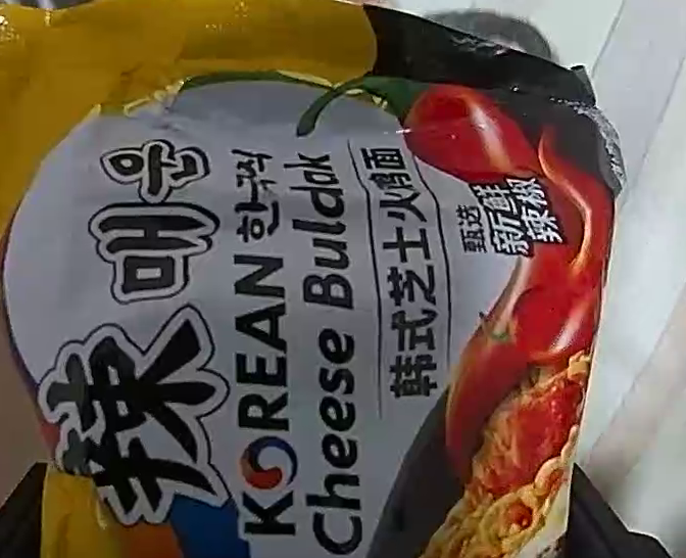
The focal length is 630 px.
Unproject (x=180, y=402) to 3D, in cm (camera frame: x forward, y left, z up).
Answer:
(6.8, 1.8, -1.4)

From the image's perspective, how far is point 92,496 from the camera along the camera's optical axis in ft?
0.220

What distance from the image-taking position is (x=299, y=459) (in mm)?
70

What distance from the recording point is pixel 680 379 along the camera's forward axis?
13.4 centimetres

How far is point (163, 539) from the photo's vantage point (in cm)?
6.7

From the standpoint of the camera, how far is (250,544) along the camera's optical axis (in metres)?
0.068

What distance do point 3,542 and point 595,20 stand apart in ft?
0.528

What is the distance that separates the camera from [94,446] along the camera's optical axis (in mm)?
67

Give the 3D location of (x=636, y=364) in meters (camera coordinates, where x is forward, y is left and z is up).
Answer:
(0.134, -0.068, -0.019)

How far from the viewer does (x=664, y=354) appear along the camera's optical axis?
0.441 feet

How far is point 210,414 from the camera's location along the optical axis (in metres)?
0.068

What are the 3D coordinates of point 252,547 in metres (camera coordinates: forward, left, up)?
(0.068, 0.010, -0.031)

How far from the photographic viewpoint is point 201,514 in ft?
0.221
